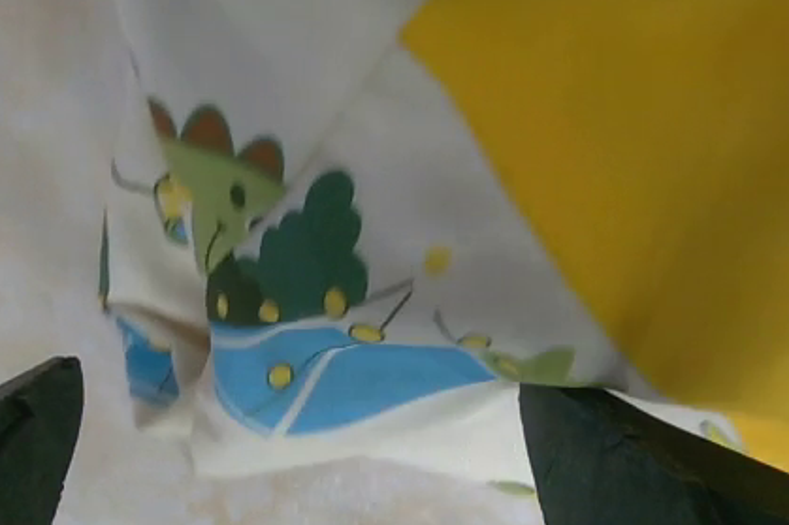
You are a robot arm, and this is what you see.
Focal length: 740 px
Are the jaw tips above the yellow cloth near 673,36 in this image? No.
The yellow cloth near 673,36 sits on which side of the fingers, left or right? Right, I think.
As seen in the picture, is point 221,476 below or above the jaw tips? In the picture, point 221,476 is below the jaw tips.
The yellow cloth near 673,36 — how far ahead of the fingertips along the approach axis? Roughly 16 millimeters ahead of the tips.
